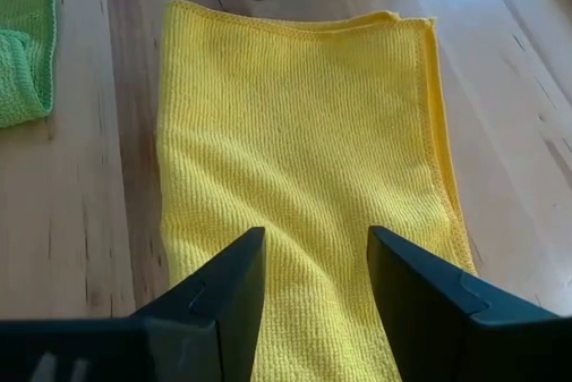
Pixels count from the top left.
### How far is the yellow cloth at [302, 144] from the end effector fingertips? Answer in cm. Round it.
About 10 cm from the yellow cloth at [302, 144].

